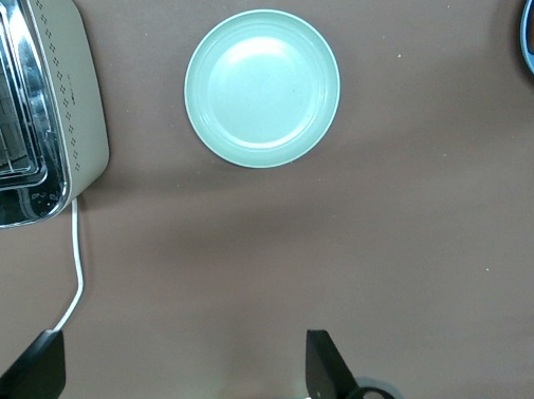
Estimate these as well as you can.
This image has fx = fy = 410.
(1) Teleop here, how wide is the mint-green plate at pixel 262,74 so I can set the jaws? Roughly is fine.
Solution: 20 cm
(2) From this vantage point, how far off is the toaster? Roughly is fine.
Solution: 35 cm
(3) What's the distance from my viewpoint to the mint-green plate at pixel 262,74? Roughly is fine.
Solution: 53 cm
